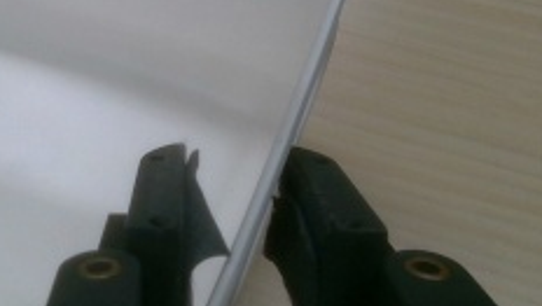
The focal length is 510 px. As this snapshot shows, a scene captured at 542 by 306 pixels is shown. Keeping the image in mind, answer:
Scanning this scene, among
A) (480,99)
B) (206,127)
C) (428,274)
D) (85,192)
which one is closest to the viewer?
(428,274)

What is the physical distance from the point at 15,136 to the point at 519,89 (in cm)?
25.9

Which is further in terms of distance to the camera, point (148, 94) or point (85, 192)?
point (148, 94)

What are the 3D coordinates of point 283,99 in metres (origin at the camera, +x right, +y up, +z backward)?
(0.005, 0.025, -0.242)

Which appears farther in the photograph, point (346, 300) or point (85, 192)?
point (85, 192)

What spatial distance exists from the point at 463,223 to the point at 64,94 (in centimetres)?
20.1

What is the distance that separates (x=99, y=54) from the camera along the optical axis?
25.1 centimetres

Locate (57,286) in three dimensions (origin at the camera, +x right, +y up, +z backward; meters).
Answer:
(-0.029, -0.018, -0.064)

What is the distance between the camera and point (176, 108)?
0.251m

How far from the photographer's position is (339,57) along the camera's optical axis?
285 millimetres

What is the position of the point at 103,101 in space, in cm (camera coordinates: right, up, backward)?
(-8.5, 2.6, -24.9)

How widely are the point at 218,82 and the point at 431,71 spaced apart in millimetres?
116

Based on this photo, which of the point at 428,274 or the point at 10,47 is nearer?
the point at 428,274

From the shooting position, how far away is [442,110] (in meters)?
0.274

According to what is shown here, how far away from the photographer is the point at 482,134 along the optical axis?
0.269m

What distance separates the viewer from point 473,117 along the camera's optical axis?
0.274 meters

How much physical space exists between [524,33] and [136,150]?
22.3 centimetres

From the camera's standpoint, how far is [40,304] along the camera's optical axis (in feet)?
0.645

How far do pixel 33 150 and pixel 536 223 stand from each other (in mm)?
234

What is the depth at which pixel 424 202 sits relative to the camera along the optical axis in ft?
0.809

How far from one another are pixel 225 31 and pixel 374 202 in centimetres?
10.4

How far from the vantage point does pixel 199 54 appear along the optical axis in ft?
0.797

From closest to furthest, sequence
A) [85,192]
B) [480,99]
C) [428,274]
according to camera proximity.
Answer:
[428,274], [85,192], [480,99]
